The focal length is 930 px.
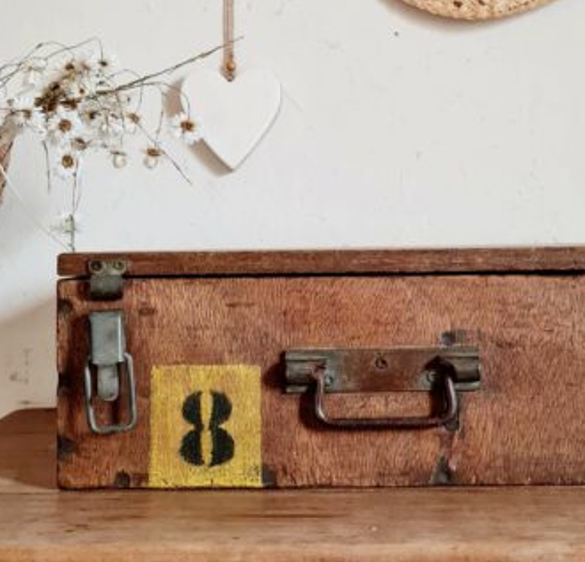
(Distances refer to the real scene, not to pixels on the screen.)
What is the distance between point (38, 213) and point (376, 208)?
52cm

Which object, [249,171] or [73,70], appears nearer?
[73,70]

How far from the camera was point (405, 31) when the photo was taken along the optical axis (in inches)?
55.7

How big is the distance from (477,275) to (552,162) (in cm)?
54

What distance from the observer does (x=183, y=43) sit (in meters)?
1.42

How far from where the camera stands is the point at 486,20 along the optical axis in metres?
1.41

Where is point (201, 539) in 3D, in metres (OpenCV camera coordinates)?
(-0.08, 0.22, 0.79)

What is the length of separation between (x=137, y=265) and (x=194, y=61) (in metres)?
0.57

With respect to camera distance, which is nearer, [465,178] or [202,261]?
[202,261]

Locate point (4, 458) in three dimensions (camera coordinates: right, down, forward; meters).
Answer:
(-0.34, 0.21, 1.11)

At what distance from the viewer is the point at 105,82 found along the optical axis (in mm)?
1174

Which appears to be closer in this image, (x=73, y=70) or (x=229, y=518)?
(x=229, y=518)

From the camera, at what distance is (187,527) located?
828 mm

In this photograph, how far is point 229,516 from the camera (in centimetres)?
86

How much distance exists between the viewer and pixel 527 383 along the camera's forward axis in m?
0.95

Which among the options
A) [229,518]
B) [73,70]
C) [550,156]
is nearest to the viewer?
[229,518]

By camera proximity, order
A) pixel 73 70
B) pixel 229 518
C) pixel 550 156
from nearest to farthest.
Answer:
pixel 229 518
pixel 73 70
pixel 550 156

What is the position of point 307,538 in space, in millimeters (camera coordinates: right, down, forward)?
(13, 214, 793)

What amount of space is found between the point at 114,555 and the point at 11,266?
766 mm

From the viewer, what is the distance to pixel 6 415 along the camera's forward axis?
140cm

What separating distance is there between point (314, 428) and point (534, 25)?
31.2 inches

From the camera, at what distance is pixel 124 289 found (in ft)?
3.15

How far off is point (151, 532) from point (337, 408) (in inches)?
9.2
